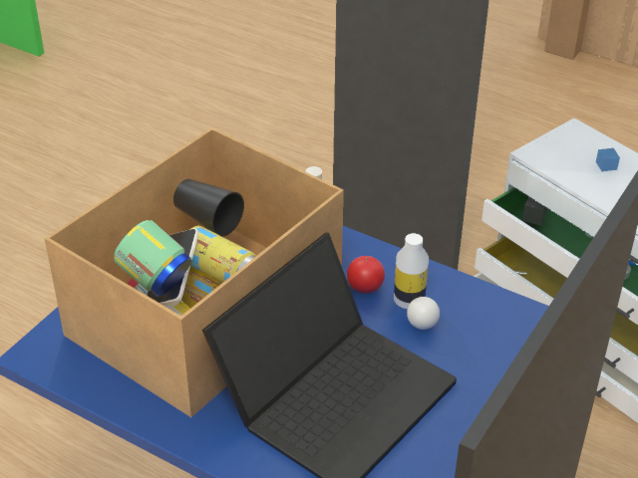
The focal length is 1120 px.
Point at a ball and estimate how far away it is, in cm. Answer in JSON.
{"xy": [423, 313], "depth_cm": 191.2}
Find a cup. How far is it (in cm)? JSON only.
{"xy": [209, 205], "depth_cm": 189.4}
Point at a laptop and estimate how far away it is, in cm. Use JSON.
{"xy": [320, 369], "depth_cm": 185.8}
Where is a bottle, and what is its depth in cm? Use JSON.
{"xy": [411, 271], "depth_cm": 193.0}
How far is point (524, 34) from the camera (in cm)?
436.2
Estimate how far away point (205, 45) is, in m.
4.28
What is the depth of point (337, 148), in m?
3.18
